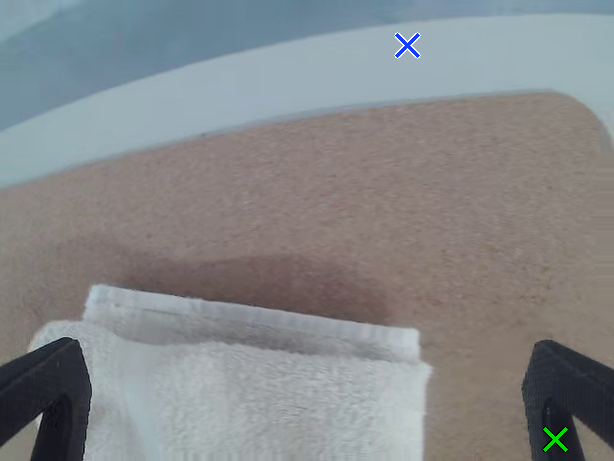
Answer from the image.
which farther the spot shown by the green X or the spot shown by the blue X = the spot shown by the blue X
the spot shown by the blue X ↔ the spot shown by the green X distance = 26 centimetres
